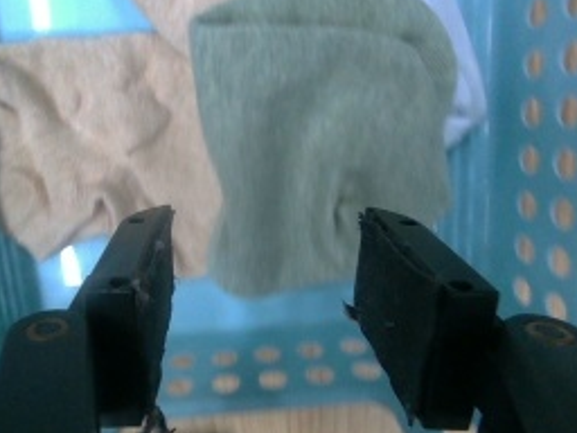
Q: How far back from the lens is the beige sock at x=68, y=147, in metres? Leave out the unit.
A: 0.161
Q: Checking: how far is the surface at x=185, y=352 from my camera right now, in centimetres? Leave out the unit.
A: 17.4
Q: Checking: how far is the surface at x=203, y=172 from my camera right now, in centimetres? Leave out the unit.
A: 17.2
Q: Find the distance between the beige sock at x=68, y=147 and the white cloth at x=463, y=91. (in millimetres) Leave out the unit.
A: 136
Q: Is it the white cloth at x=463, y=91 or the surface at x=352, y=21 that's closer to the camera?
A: surface at x=352, y=21
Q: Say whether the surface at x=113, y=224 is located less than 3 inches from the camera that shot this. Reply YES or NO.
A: NO
